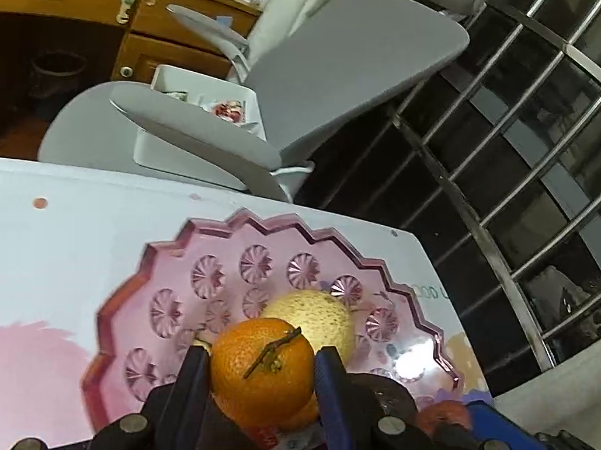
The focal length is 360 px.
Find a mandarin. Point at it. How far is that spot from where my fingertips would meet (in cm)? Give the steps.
Where the fingertips would meet: at (256, 360), depth: about 13.1 cm
Mandarin: at (261, 380), depth: about 11.0 cm
Ahead = object depth - fingertip depth = 11.0 - 13.1 = -2.1 cm
Right of the fingertips: about 0.2 cm
Down from the fingertips: about 0.1 cm
Total distance = sqrt(ahead^2 + right^2 + down^2) = sqrt((-2.1)^2 + 0.2^2 + 0.1^2) = 2.1 cm
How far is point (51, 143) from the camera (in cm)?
56.1
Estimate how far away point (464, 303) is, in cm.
57.5
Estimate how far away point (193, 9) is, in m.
0.794
